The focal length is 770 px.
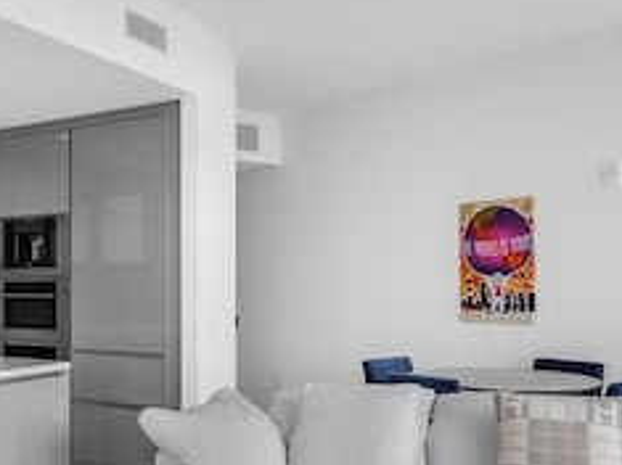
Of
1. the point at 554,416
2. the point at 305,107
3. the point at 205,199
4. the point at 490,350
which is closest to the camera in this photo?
the point at 554,416

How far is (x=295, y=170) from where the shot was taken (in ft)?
23.9

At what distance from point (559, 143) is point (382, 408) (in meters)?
3.30

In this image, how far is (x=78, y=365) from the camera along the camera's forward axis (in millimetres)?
5305

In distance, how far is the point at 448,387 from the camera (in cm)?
516

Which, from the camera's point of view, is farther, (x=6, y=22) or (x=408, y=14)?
(x=408, y=14)

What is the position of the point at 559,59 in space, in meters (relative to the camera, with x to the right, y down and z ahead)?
(1.73, -1.22, 6.14)

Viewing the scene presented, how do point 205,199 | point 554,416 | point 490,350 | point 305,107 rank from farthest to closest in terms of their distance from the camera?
point 305,107
point 490,350
point 205,199
point 554,416

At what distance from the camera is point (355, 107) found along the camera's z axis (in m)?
7.00

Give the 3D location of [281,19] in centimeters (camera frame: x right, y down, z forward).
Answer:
(-22, -132, 504)

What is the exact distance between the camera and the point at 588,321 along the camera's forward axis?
582cm

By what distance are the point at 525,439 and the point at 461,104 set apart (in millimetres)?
3748

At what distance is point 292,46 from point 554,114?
2011mm

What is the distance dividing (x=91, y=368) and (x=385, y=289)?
2615mm

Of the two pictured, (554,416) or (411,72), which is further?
(411,72)

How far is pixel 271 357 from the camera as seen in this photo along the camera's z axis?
7.22 meters

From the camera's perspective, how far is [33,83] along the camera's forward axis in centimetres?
442

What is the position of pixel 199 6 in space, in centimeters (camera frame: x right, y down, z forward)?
(-70, -134, 475)

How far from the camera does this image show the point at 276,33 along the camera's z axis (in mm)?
5266

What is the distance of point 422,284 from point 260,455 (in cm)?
344

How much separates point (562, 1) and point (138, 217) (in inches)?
117

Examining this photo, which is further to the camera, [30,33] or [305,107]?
[305,107]

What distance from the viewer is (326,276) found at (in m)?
6.97
